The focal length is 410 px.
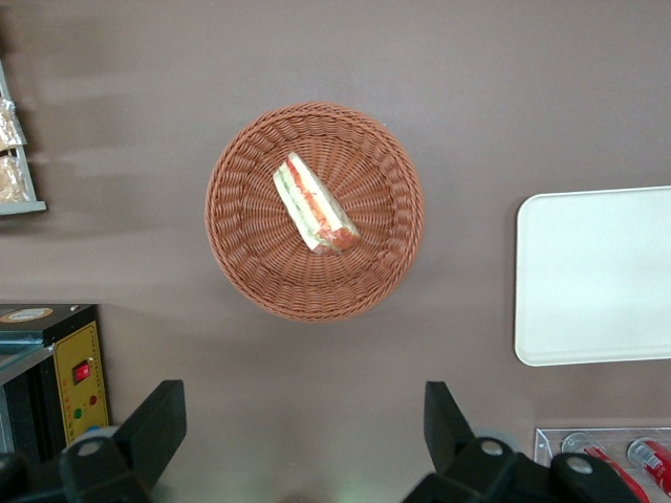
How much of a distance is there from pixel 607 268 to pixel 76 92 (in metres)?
0.811

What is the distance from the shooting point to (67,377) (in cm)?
54.4

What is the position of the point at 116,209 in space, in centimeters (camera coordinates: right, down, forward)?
(-32.6, -7.1, 59.5)

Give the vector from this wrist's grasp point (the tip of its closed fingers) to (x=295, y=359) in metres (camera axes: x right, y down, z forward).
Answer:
(-0.056, 0.109, 0.473)

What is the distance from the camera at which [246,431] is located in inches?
25.96

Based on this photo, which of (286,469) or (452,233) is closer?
(452,233)

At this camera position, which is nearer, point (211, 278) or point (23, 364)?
point (23, 364)

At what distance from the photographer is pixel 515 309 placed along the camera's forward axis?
619 mm

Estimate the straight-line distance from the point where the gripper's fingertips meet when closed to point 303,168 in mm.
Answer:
397

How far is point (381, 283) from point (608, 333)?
0.372 meters

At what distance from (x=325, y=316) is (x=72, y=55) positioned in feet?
1.649

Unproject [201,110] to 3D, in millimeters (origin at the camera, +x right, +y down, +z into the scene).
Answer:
(-192, -206, 569)

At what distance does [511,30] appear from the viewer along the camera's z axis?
547 millimetres

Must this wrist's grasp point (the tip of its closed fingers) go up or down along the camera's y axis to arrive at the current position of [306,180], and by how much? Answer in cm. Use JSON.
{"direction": "up", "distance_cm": 14.8}

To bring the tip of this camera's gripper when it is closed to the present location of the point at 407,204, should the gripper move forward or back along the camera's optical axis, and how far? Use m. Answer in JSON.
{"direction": "forward", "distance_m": 0.385}

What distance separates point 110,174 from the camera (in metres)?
0.586

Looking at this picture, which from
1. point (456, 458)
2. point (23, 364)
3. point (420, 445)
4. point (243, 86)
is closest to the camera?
point (456, 458)

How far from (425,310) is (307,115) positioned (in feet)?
1.082

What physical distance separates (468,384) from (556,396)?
14.4cm

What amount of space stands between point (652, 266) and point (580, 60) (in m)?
0.321

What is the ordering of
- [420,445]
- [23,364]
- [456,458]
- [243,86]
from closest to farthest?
1. [456,458]
2. [23,364]
3. [243,86]
4. [420,445]

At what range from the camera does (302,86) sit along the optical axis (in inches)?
22.14

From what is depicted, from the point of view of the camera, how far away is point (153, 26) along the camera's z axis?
0.550 m

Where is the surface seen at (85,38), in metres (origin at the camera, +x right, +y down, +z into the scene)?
(-0.346, -0.299, 0.553)

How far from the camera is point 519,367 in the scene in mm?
636

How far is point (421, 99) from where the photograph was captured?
1.852ft

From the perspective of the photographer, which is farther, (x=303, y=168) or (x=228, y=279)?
(x=228, y=279)
